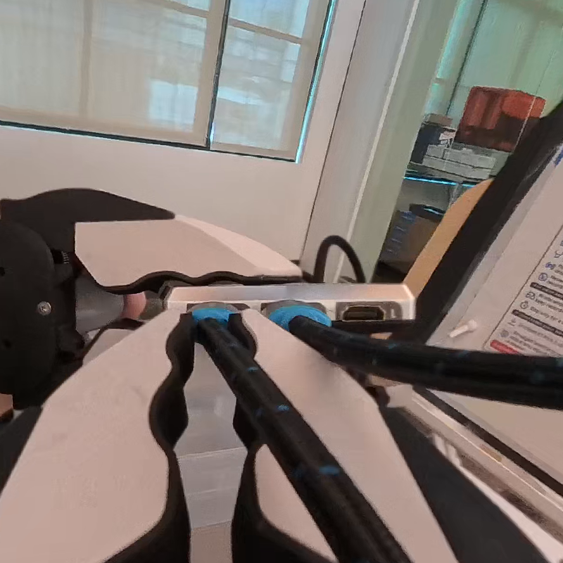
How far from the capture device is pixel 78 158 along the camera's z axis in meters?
2.81

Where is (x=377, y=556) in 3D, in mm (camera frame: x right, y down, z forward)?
(12, 37, 66)

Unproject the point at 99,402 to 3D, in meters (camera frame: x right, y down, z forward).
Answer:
(-0.034, 0.023, 0.090)

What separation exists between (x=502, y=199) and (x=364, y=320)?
381 millimetres

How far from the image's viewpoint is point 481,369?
3.03 inches

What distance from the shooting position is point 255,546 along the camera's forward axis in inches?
2.62

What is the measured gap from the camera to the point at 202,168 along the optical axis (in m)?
3.29

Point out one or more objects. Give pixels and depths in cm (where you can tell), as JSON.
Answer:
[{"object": "switch", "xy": [374, 300], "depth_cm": 18.0}, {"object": "cable", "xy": [328, 471]}]

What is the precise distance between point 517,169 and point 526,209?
44mm

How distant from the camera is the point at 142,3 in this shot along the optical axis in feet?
9.30

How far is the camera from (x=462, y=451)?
0.44m

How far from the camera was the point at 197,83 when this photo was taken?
3158 millimetres

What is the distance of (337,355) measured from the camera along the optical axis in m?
0.10
